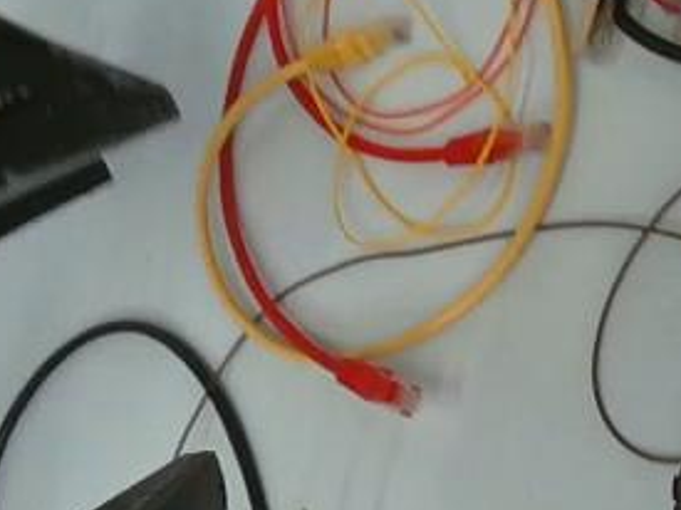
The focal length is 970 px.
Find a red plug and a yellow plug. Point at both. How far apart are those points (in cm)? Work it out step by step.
Red plug: at (461, 152), depth: about 37.1 cm
Yellow plug: at (357, 45), depth: about 39.7 cm
Difference in the image plane: about 6.5 cm
Depth difference = 39.7 - 37.1 = 2.6 cm
Total distance = sqrt(difference in the image plane^2 + depth difference^2) = sqrt(6.5^2 + 2.6^2) = 7.0 cm
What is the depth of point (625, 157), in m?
0.343
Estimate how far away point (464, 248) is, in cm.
37.1
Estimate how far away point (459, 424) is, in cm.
36.4
